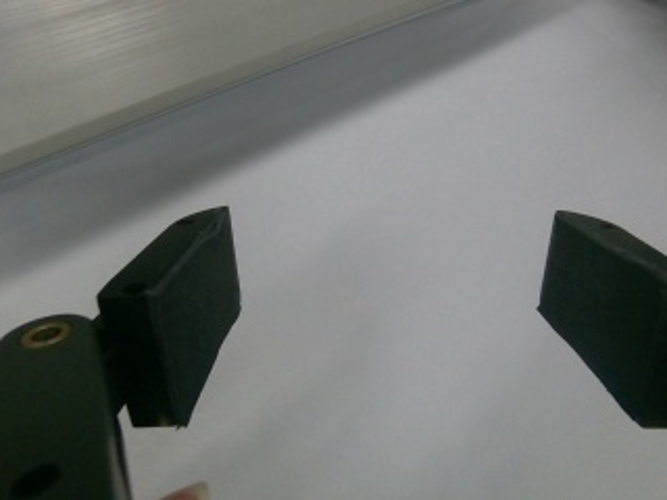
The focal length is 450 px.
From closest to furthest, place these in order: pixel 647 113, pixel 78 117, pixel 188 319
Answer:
1. pixel 188 319
2. pixel 78 117
3. pixel 647 113

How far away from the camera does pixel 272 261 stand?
7.70 inches

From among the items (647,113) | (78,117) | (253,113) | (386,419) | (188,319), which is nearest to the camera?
(188,319)

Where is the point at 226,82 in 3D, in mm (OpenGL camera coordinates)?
(-53, 83, -227)

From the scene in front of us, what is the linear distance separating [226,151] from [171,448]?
13.1 cm

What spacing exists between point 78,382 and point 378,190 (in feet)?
0.57

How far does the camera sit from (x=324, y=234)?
206 millimetres

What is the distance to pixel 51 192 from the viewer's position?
0.639ft

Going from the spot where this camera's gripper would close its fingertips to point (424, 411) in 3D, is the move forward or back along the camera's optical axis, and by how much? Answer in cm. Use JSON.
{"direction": "forward", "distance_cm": 6.7}

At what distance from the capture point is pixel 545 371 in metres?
0.19

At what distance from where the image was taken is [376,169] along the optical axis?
22.8 cm

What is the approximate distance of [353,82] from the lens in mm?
255

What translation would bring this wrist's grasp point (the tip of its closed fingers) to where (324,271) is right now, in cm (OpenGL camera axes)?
(-1.5, -1.4, -8.9)

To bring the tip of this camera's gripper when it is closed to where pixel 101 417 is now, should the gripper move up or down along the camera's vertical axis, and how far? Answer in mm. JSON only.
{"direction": "down", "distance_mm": 26}

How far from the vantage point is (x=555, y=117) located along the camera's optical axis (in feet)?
0.89

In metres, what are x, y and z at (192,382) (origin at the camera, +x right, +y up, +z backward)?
(-0.026, -0.025, -0.086)

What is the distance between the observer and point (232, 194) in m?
0.21

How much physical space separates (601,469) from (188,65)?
25.4cm

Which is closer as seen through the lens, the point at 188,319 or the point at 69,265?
the point at 188,319

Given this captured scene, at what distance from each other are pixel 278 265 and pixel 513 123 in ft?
0.55

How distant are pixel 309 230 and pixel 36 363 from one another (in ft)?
0.47

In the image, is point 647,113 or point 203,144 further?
point 647,113

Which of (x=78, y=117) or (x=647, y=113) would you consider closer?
(x=78, y=117)

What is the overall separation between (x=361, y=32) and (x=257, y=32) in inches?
2.48

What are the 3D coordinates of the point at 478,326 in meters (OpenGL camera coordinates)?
(0.064, -0.033, -0.195)

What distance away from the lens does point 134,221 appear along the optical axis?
0.19 metres

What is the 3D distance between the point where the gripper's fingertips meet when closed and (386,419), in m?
0.09
